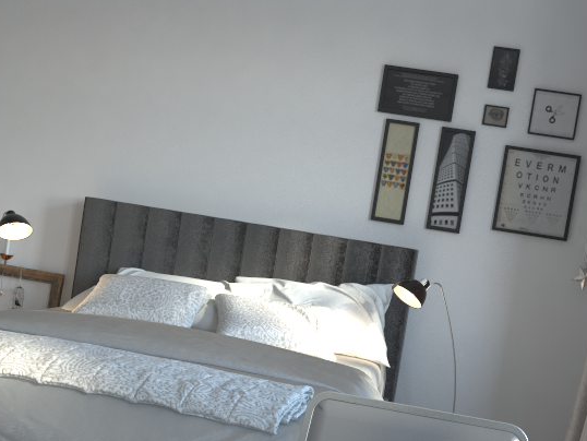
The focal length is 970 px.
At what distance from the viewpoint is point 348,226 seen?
482cm

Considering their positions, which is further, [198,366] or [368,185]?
[368,185]

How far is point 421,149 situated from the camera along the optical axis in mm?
4757

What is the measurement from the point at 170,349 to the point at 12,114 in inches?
87.9

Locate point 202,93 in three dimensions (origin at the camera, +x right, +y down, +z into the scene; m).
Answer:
(-0.45, -0.64, 4.99)

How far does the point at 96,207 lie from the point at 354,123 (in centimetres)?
135

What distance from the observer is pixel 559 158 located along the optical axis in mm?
4609

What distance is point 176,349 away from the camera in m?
3.49

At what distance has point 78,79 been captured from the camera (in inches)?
202

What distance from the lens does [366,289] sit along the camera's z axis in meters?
4.51

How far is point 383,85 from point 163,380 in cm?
242

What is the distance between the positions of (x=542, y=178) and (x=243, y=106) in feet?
5.02

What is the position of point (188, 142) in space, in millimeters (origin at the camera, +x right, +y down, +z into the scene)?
(-529, -392, 5004)

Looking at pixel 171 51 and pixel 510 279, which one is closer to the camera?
pixel 510 279

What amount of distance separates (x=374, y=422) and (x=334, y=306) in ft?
8.63

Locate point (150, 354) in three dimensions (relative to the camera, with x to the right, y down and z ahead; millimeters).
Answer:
(-513, 481, 3502)

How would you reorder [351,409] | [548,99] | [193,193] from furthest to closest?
[193,193]
[548,99]
[351,409]

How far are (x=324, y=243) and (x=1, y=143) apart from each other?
1.82 m

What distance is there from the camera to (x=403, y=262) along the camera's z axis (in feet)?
15.1

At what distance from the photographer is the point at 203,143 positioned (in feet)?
16.4

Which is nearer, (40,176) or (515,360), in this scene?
(515,360)

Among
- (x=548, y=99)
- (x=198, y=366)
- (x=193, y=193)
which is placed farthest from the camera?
(x=193, y=193)

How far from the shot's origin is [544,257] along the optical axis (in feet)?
15.1
